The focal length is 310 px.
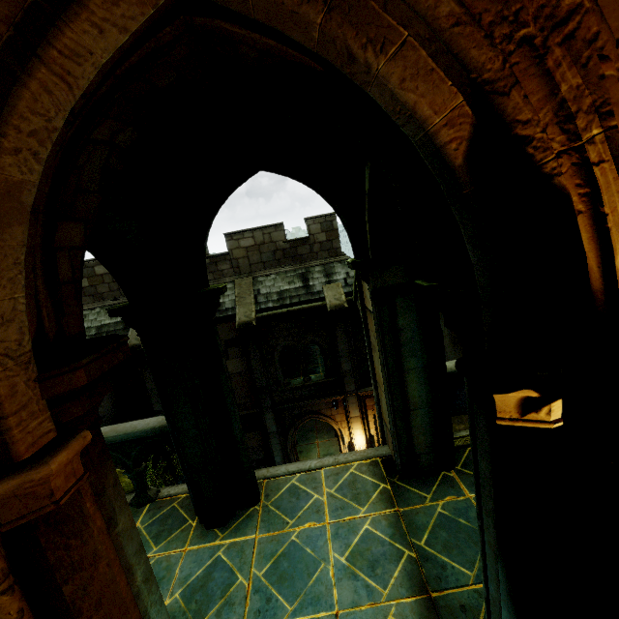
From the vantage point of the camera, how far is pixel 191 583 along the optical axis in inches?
143

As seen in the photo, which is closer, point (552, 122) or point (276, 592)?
point (552, 122)

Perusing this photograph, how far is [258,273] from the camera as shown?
13984 millimetres

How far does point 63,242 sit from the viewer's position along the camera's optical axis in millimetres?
1596

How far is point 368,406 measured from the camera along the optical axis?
14438mm

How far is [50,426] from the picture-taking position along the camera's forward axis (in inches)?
52.0

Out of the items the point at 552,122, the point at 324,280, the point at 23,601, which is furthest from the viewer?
the point at 324,280

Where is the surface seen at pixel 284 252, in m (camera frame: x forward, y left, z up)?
(13.98, 1.11, 2.56)

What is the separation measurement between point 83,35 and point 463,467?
5.64 meters

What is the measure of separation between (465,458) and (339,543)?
2.28 meters

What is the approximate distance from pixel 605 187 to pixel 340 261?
13148mm

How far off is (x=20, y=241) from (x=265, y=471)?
5089 mm

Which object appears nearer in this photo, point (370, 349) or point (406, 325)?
point (406, 325)

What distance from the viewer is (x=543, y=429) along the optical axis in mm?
1189

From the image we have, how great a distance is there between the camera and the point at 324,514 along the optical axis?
4.23 meters

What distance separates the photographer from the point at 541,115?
87cm

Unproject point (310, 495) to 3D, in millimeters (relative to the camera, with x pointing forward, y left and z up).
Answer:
(4582, -21, -2756)

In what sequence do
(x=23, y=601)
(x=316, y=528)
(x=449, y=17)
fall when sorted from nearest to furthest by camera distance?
(x=449, y=17)
(x=23, y=601)
(x=316, y=528)

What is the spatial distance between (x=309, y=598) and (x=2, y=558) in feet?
10.5

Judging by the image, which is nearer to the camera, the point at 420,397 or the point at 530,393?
the point at 530,393

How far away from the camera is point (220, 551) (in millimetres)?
3963

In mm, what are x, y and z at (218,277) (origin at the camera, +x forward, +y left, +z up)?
(14086, 4160, 1475)

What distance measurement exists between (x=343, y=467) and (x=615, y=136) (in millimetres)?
5168
